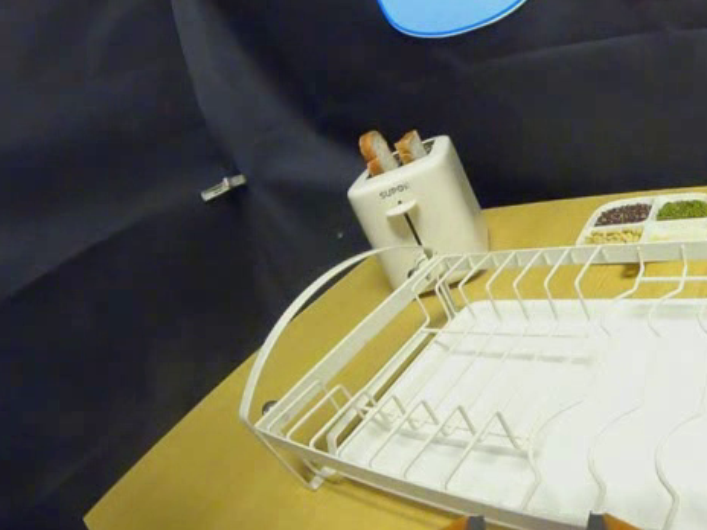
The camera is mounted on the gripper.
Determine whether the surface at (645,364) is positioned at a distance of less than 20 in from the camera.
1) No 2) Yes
2) Yes
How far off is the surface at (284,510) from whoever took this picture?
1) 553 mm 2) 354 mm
2) 354 mm
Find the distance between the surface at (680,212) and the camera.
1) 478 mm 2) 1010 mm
1) 478 mm
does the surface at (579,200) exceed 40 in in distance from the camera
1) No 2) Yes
1) No
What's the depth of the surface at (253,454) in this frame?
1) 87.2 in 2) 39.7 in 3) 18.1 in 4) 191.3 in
3) 18.1 in
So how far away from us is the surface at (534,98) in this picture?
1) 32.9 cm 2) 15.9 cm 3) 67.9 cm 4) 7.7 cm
3) 67.9 cm
